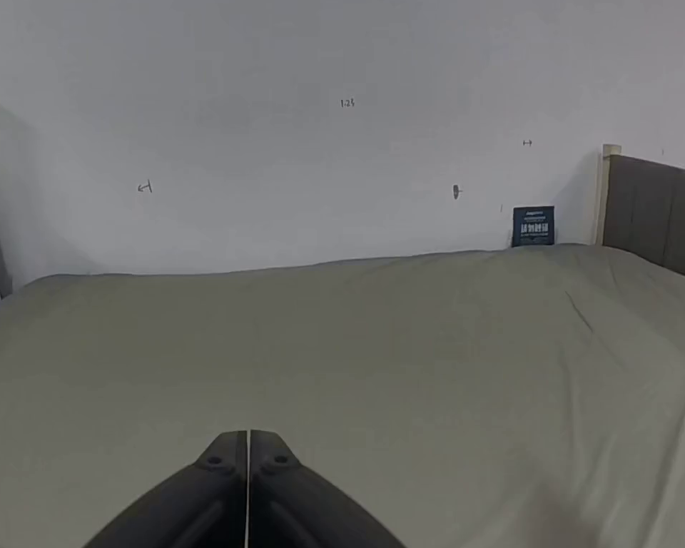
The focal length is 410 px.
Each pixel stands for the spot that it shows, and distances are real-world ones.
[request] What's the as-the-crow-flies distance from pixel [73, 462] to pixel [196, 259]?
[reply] 85.7 cm.
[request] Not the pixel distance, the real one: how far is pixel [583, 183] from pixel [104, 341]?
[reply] 156.4 cm.
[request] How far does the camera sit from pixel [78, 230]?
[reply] 113.3 cm.
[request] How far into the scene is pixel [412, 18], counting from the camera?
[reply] 106.4 cm.
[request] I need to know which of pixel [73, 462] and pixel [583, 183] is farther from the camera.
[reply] Pixel [583, 183].
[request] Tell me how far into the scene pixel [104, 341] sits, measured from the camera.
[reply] 73.4 cm.
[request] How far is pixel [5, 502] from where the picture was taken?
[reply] 33.2 cm.
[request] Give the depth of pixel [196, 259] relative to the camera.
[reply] 121.6 cm.
